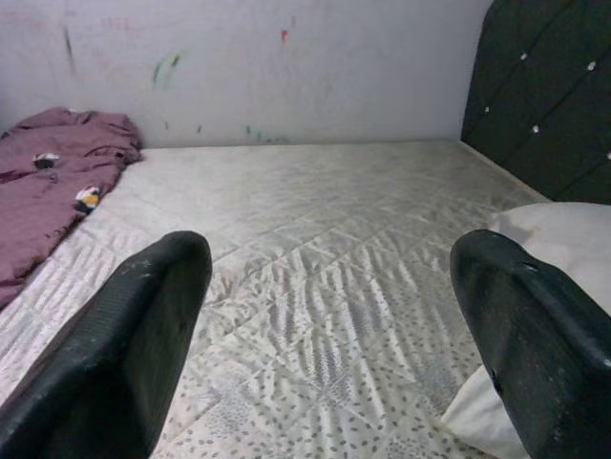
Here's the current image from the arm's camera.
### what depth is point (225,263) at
That's 80.8 centimeters.

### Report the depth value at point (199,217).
About 97.6 centimeters.

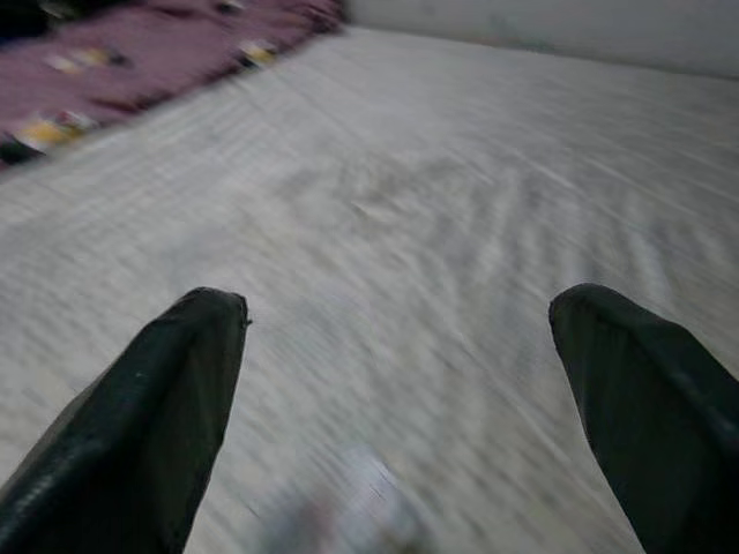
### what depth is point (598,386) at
That's 8.6 centimeters.

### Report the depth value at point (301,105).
About 76.4 centimeters.

